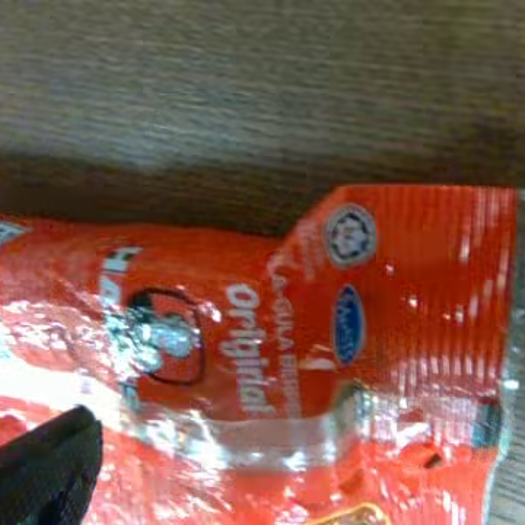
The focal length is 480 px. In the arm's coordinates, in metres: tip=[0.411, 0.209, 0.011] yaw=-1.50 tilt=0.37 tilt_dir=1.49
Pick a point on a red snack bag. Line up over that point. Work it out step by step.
Red snack bag: pixel (282, 365)
Where the gripper would land: (324, 434)
Gap right in the picture ≈ -0.006 m
Gap up in the picture ≈ 0.020 m
Picture right, in the arm's axes = (cos(yaw), sin(yaw)) = (cos(-1.50), sin(-1.50)) = (0.071, -0.997)
Picture up, in the arm's axes = (-sin(yaw), cos(yaw)) = (0.997, 0.071)
Move = gap right * picture right + gap up * picture up = -0.006 * (0.071, -0.997) + 0.020 * (0.997, 0.071) = (0.020, 0.007) m
Goal = tip + move = (0.411, 0.209) + (0.020, 0.007) = (0.431, 0.216) m
Distance to move = sqrt(0.020^2 + 0.007^2) = 0.021 m
Already lined up (within 0.02 m)? 0.021 >= 0.02, so no
